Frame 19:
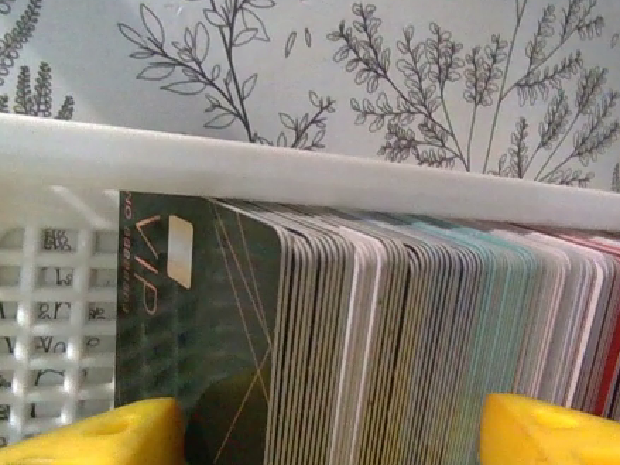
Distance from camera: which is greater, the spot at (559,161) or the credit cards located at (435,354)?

the spot at (559,161)

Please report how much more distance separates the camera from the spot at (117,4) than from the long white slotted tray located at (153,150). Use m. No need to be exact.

0.03 m

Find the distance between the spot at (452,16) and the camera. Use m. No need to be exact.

0.14 m

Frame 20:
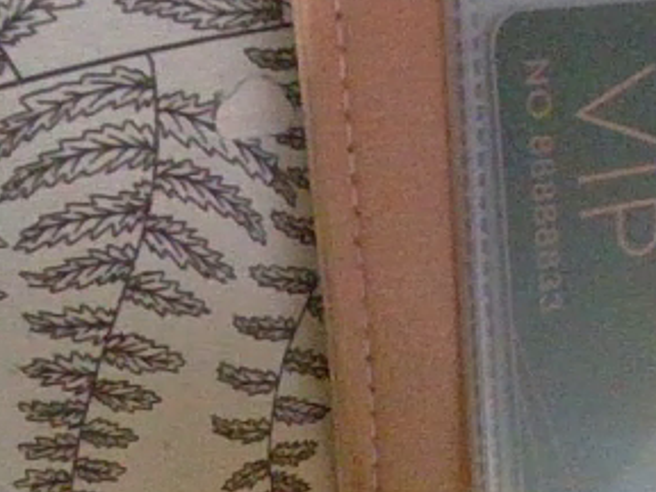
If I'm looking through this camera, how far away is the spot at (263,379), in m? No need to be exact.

0.09 m

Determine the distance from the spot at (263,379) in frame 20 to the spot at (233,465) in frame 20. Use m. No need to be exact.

0.01 m

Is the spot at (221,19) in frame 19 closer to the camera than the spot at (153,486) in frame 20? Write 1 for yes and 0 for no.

0

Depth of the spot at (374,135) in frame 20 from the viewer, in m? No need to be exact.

0.09 m

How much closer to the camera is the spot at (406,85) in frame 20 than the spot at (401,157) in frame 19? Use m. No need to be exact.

0.05 m

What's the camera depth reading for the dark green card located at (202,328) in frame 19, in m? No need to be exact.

0.09 m

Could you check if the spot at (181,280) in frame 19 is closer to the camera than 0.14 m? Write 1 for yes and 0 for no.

1

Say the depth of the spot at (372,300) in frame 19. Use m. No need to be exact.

0.08 m

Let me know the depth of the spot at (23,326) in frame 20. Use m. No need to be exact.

0.08 m

